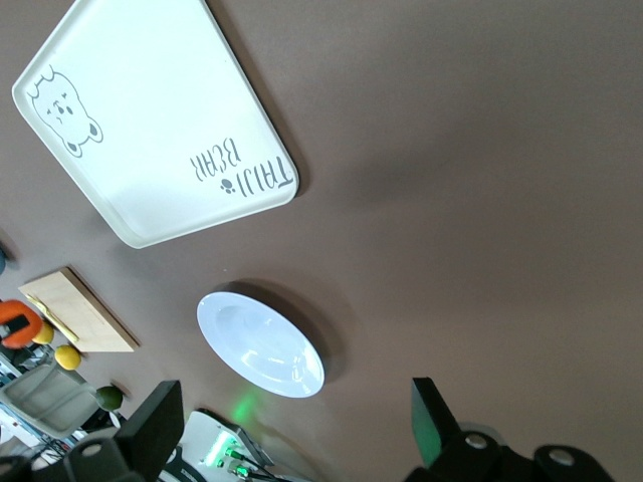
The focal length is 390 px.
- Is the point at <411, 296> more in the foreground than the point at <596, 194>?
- no
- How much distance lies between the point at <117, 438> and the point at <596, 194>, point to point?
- approx. 33.0 cm
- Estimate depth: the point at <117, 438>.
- approx. 11.2 cm
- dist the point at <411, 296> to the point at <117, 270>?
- approx. 56.5 cm
